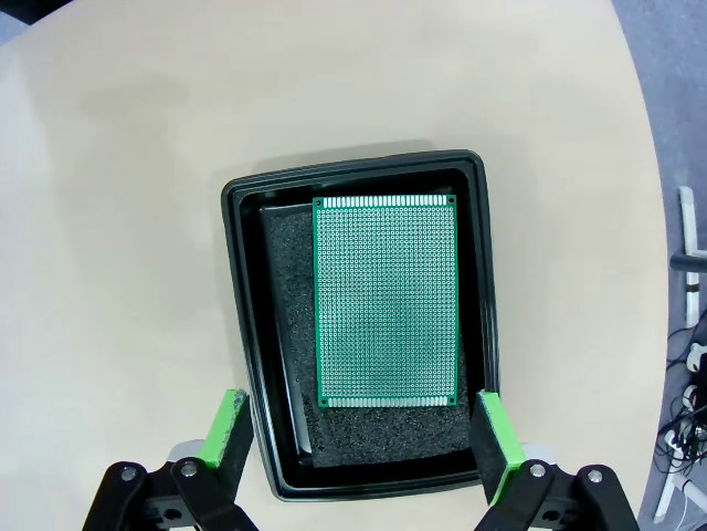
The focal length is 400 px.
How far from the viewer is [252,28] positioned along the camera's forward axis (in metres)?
0.224

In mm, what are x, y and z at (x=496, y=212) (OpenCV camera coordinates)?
(86, -37, 229)

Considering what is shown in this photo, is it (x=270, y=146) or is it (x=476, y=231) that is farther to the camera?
(x=270, y=146)

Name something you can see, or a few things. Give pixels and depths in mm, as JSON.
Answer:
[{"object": "PCB", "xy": [386, 302], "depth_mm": 221}, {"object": "black tray", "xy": [244, 333], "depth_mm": 211}]

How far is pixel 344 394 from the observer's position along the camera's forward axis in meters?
0.224

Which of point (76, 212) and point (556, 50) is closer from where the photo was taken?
point (556, 50)

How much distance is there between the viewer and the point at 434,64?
0.724 ft

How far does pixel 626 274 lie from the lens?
22.8 centimetres

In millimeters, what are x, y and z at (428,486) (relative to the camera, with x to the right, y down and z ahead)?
(44, 128, 215)

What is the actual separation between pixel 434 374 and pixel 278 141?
0.549 ft

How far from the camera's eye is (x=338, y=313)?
221 millimetres

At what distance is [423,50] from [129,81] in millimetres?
206

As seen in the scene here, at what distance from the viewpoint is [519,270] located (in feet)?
0.759

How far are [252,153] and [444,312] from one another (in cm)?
14.9

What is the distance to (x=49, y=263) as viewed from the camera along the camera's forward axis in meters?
0.248

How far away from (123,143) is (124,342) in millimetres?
141

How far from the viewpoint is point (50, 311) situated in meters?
0.252

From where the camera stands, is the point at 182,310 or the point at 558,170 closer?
the point at 558,170
